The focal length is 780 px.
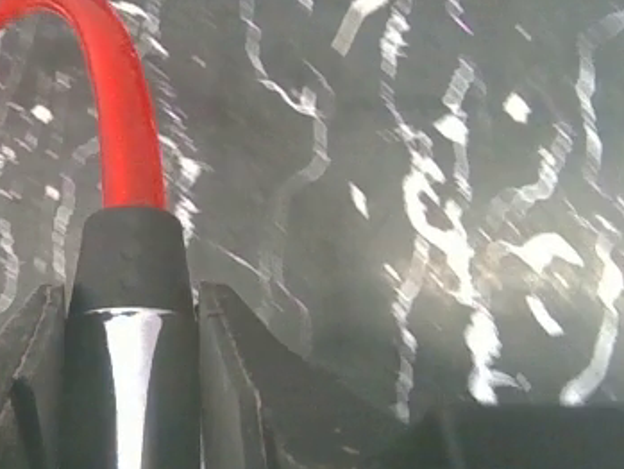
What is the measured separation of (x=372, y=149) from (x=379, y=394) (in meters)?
0.085

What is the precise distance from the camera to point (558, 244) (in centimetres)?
26.7

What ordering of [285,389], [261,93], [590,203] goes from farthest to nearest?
[261,93]
[590,203]
[285,389]

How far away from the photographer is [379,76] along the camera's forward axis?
287mm

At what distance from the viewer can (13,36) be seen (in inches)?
12.99

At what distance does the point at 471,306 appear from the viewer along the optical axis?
0.891 feet

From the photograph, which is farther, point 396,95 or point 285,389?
point 396,95

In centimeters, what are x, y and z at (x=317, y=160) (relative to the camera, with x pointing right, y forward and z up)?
(0.1, 28.9, 2.7)

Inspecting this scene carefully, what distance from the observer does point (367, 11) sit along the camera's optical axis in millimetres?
291

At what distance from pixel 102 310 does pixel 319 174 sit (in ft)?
0.536

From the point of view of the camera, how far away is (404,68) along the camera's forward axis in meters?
0.285

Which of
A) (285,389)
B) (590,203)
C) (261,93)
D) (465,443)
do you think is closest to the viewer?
(465,443)

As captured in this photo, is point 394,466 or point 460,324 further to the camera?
point 460,324

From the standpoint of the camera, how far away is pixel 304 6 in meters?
0.297

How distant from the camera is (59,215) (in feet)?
1.031

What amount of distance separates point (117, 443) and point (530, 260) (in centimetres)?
17.6

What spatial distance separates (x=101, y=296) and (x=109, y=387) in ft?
0.053

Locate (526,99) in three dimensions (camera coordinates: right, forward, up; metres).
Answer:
(0.069, 0.274, 0.045)

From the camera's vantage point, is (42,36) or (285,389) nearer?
(285,389)

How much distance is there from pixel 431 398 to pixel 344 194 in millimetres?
75

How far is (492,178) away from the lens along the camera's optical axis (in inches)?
10.81

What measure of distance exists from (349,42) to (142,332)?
0.608 ft

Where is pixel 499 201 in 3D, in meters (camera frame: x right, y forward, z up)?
(0.060, 0.273, 0.011)
